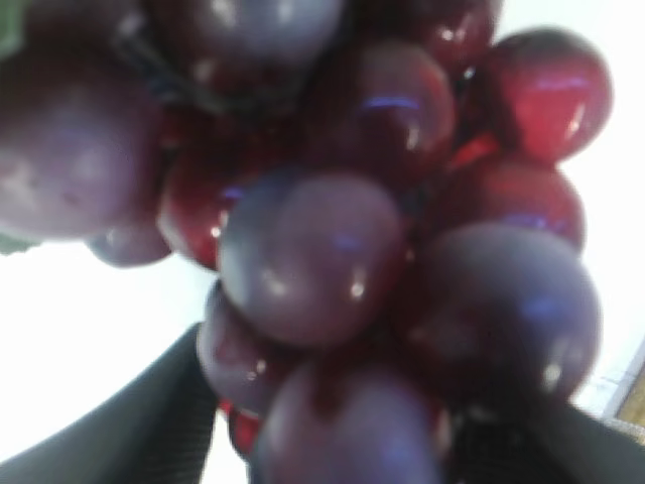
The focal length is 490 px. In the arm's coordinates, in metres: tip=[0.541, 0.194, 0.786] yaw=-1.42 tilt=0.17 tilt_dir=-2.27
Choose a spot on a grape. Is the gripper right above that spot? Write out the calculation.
Grape: pixel (379, 106)
Going straight down, the gripper lands at: (323, 305)
Offset right in the picture ≈ 0.004 m
Offset up in the picture ≈ 0.065 m
Picture right, in the arm's axes = (cos(yaw), sin(yaw)) = (cos(-1.42), sin(-1.42)) = (0.150, -0.989)
Picture up, in the arm's axes = (-sin(yaw), cos(yaw)) = (0.989, 0.150)
Move = offset right × picture right + offset up × picture up = 0.004 × (0.150, -0.989) + 0.065 × (0.989, 0.150) = (0.065, 0.006) m
Target = tip + move = (0.541, 0.194) + (0.065, 0.006) = (0.606, 0.200) m
Length of the move = √(0.065² + 0.006²) = 0.065 m
Lined up (within 0.02 m)? 0.065 ≥ 0.02, so no
